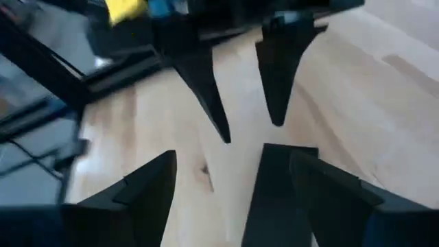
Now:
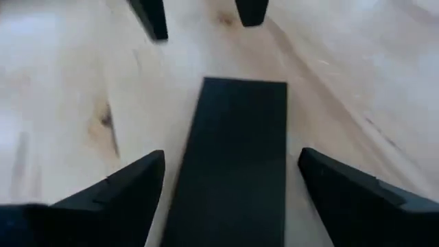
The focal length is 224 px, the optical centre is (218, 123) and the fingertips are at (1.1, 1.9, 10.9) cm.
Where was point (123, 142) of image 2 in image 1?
[218, 185]
